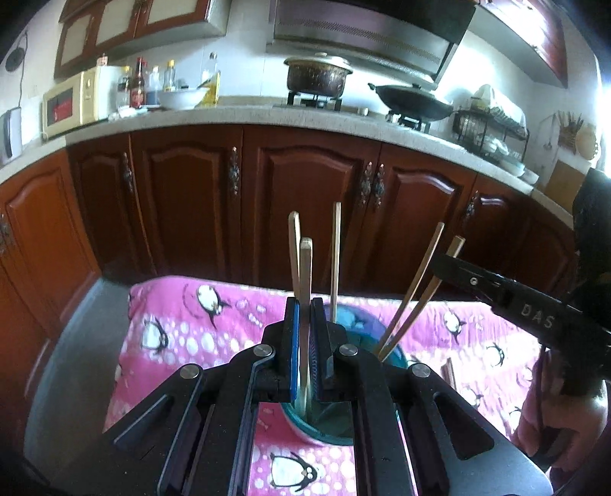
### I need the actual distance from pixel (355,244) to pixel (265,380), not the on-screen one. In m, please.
Close to 0.768 m.

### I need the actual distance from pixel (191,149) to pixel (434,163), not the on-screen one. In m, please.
Close to 0.754 m.

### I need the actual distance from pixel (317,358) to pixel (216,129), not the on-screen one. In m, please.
Close to 0.670 m.

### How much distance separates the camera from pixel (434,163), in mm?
633 mm, roughly.

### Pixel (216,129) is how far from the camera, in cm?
It's about 57.5 cm away.

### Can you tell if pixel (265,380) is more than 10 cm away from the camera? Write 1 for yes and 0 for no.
0

